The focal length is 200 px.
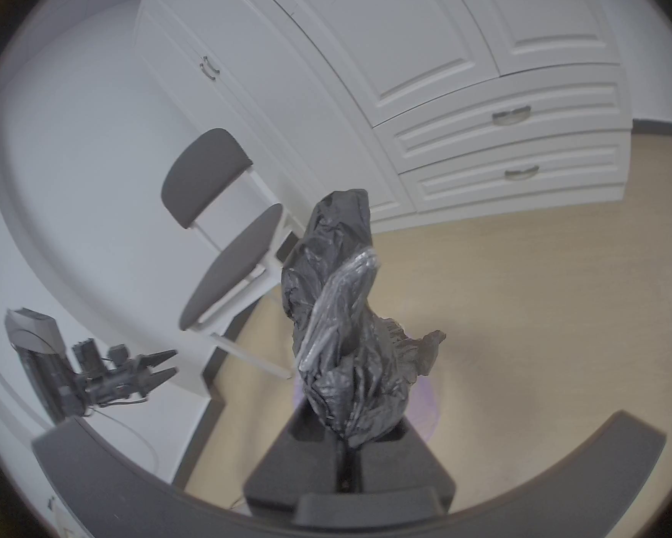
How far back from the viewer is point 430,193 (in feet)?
2.118

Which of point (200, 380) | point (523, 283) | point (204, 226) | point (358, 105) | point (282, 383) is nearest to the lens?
point (523, 283)

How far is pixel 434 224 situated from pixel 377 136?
1.381 feet

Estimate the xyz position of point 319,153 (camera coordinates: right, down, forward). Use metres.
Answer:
(-0.065, -0.447, 0.702)

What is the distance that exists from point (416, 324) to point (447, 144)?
21.39 inches

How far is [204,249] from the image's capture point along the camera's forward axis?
41.39 inches

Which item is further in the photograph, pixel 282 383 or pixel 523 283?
pixel 282 383

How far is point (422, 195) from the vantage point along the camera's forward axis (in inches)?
26.31

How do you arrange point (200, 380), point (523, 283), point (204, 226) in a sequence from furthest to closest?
1. point (204, 226)
2. point (200, 380)
3. point (523, 283)

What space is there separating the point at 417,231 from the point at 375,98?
0.532m

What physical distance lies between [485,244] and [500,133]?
13.60 inches

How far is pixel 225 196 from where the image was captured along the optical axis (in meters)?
1.139

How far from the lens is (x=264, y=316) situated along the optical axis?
111.9 cm

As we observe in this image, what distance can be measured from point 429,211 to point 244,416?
3.796 ft

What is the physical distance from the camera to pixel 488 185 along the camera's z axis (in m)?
0.508

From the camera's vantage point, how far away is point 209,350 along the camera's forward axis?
3.390 ft

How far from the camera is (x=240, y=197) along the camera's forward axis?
1.207m

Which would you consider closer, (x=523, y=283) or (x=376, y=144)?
(x=523, y=283)

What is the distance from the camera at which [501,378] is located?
0.322 meters

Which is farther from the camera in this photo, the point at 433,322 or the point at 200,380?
the point at 200,380

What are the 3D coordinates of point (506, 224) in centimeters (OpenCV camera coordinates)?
(57.9, -14.7, 53.2)

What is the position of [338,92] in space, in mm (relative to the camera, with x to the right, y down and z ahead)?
(2, -537, 476)

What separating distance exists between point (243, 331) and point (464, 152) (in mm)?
1400
